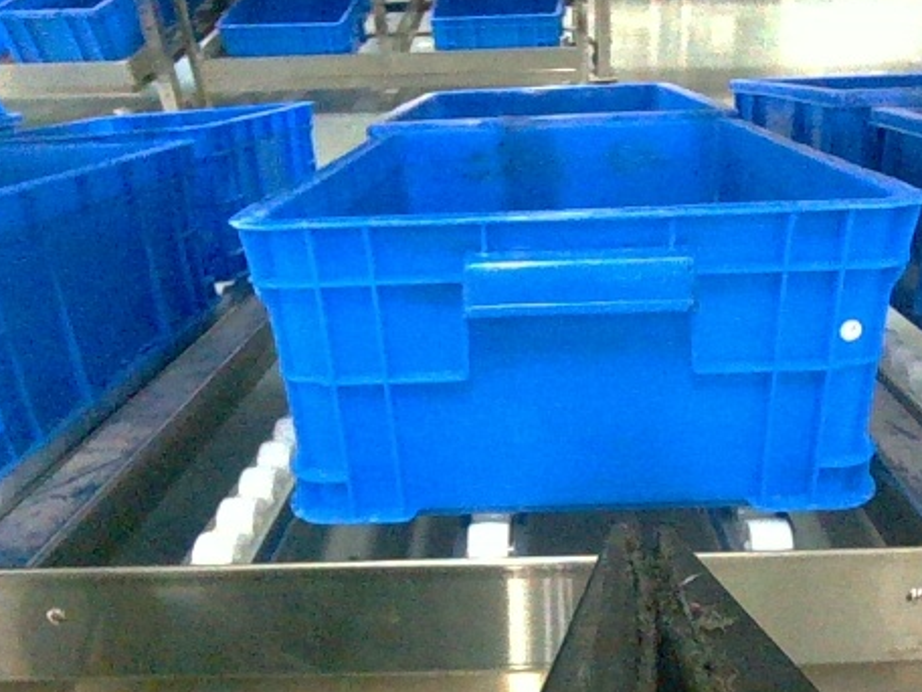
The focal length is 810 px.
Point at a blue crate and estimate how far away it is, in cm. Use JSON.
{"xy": [609, 310], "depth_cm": 35.5}
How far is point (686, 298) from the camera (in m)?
0.355
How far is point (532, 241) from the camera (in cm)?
35.5
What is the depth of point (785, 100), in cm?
90.4
